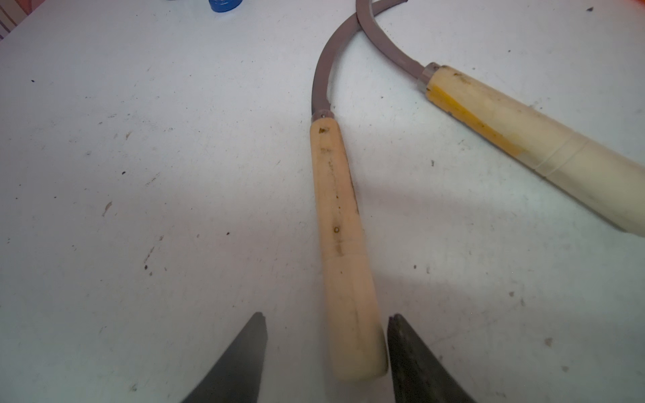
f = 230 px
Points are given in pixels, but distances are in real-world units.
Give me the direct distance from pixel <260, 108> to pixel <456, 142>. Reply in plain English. The distance is about 0.143 m.
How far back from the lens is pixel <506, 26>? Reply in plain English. Roughly 0.177 m from the viewpoint.
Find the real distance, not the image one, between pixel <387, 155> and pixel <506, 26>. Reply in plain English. Roughly 0.147 m in a straight line.
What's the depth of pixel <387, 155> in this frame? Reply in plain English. The depth is 0.146 m.
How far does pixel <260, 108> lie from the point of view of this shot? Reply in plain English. I'd say 0.178 m.
